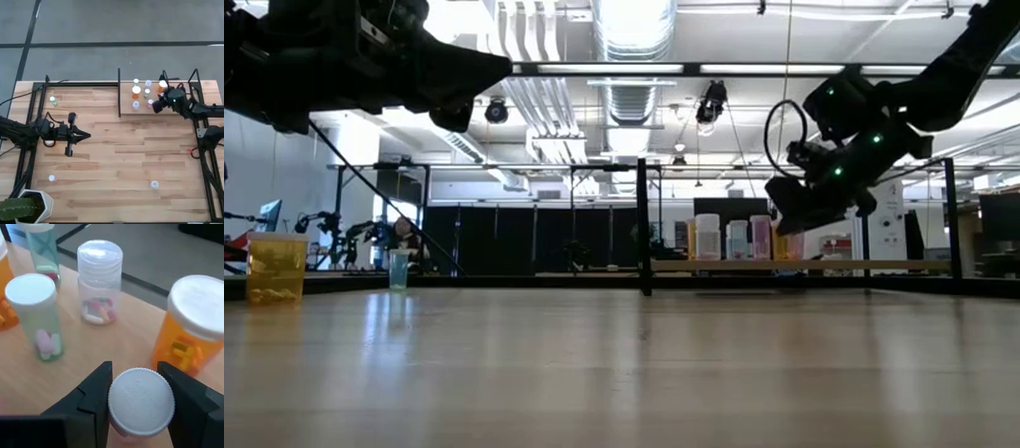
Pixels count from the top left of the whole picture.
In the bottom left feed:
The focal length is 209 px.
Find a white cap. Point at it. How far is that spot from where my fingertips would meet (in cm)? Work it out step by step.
Where the fingertips would meet: pixel (140, 374), depth ≈ 10.9 cm
White cap: pixel (140, 399), depth ≈ 7.7 cm
Ahead = object depth - fingertip depth = 7.7 - 10.9 = -3.2 cm
Right of the fingertips ≈ -0.3 cm
Down from the fingertips ≈ 0.4 cm
Total distance = √(ahead² + right² + down²) = √((-3.2)² + (-0.3)² + 0.4²) = 3.2 cm
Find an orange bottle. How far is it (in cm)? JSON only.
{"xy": [202, 328], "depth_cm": 10.3}
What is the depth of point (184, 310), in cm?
10.8
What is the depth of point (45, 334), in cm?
13.3
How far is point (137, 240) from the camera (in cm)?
207.2
